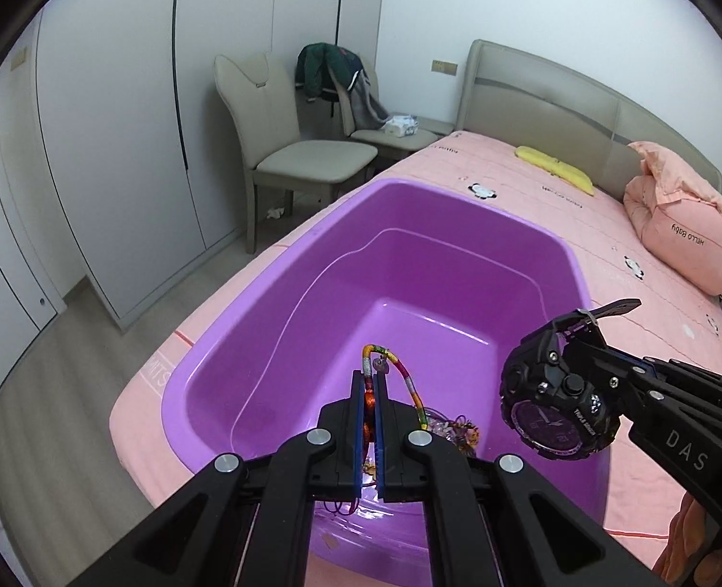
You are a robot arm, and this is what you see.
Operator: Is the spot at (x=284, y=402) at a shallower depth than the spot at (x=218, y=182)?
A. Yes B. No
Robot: A
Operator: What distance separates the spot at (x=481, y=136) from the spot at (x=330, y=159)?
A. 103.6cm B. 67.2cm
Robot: A
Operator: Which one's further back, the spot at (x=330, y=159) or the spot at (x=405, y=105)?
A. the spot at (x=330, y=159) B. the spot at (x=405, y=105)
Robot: B
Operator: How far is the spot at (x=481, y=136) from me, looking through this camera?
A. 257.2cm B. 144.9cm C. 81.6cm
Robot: B
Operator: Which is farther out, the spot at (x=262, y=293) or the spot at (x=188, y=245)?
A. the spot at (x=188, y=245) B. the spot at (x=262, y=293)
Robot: A
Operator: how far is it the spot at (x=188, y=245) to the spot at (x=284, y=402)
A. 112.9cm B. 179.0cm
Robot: A
